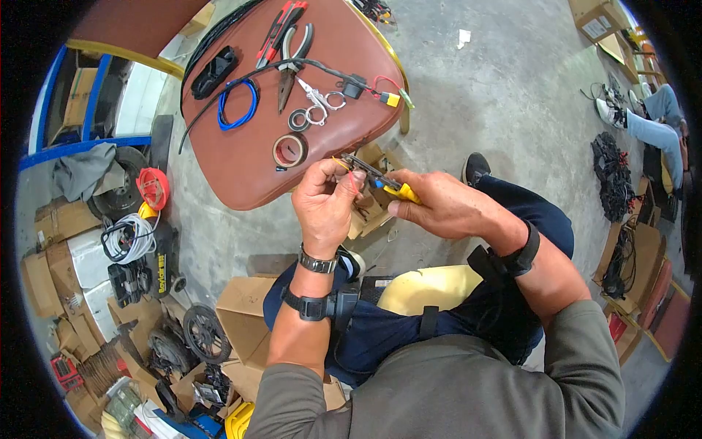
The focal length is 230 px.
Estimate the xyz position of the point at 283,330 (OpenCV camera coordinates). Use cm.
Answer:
(-11.1, 16.2, 29.9)

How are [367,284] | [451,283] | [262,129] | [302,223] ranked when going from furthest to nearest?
[367,284], [451,283], [262,129], [302,223]

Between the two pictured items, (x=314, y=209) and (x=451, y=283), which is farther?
(x=451, y=283)

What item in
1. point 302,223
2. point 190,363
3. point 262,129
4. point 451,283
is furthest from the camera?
point 190,363

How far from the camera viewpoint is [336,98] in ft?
0.897

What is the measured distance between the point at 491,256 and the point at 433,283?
0.991 ft

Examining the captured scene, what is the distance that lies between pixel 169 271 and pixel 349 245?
3.654ft

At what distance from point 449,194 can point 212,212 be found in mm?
1000

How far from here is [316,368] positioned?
0.305 metres

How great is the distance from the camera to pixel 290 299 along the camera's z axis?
0.304 meters

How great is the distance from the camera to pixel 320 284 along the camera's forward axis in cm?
29.7

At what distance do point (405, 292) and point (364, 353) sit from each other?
7.82 inches

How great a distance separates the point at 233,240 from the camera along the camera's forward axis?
906 millimetres

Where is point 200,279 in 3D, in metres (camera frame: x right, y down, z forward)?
(-0.895, 0.321, 1.033)

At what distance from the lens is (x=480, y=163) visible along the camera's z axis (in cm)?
61.6

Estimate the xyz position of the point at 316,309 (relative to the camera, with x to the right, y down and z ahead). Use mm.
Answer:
(-57, 121, 296)

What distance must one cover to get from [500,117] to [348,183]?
70.1 cm

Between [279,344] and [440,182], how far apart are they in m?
0.319

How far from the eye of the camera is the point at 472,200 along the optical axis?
0.749 feet

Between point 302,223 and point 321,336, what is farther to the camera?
point 321,336

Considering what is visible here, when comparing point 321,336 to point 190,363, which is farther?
point 190,363

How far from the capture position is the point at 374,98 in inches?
10.58

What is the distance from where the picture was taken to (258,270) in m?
0.933
